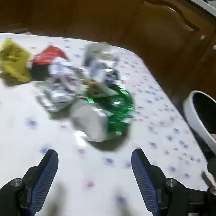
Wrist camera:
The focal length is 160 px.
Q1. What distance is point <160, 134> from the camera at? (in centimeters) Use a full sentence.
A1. From the viewpoint of this photo, point <160, 134> is 26 centimeters away.

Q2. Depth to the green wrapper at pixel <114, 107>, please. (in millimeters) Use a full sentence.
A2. From where the picture was taken, the green wrapper at pixel <114, 107> is about 218 millimeters away.

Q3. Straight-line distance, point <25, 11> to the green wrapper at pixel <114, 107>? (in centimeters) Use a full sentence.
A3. The green wrapper at pixel <114, 107> lies at a distance from point <25, 11> of about 141 centimeters.

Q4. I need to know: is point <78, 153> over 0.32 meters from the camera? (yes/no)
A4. no

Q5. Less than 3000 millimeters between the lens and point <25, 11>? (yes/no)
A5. yes

